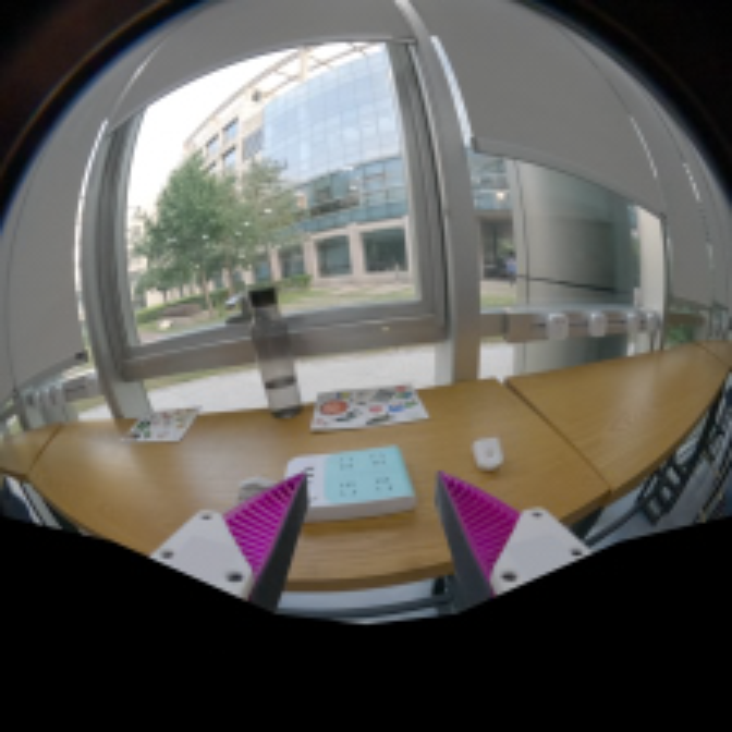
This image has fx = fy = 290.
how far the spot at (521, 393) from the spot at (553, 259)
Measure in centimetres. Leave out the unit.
108.5

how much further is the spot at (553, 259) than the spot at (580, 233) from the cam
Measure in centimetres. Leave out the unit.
18.5

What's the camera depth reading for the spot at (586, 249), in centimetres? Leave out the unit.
100.5

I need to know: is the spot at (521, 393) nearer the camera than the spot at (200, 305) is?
Yes.

